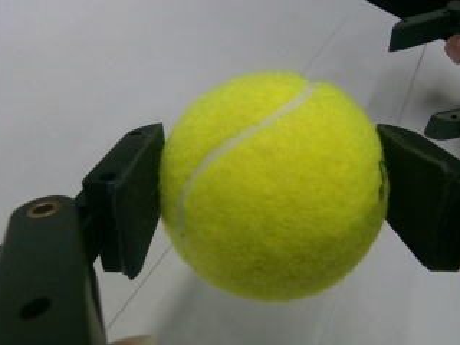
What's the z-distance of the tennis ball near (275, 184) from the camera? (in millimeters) 76 millimeters
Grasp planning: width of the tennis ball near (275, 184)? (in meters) 0.065 meters
